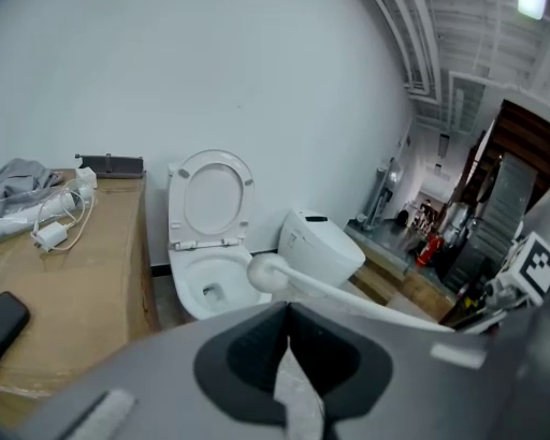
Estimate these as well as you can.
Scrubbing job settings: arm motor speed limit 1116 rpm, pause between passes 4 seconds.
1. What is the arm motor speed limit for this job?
The arm motor speed limit is 1116 rpm.
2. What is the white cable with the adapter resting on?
It is resting on top of the large cardboard box on the left.
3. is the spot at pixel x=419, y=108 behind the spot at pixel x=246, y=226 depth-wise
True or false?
True
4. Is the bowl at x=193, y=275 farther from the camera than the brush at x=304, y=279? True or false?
True
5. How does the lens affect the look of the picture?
Wide-angle, with strong curved distortion
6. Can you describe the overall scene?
A white toilet with its lid raised stands against a pale wall, with a second, closed white toilet-like unit beside it. A cardboard box with cables and other items on it is on the left, and a cluttered work area stretches away on the right. The dark gripper is at the bottom of the view, with a white-headed tool in front of it.
